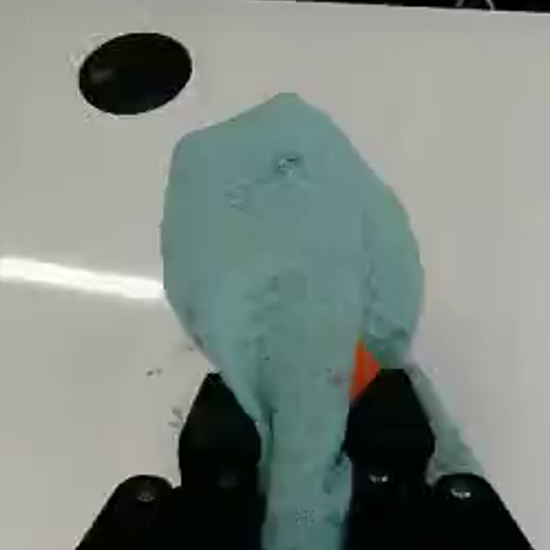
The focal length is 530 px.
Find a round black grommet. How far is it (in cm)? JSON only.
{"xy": [135, 76], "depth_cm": 39.8}
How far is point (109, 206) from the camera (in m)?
0.344
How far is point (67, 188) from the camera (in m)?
0.352
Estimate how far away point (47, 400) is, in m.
0.284
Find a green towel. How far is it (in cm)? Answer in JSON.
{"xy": [290, 235], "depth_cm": 12.9}
